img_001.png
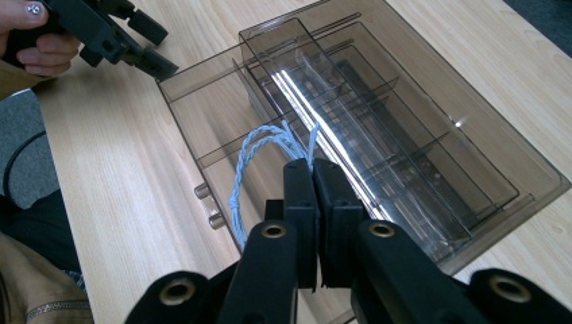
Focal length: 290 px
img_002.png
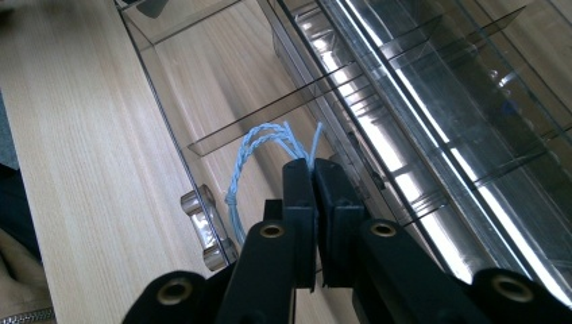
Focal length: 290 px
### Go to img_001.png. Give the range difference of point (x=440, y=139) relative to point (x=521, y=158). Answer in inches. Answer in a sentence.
Point (x=440, y=139) sits 2.3 inches further back.

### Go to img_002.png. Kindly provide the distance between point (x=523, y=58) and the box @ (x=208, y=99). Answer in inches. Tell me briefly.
Best guess: 8.5 inches.

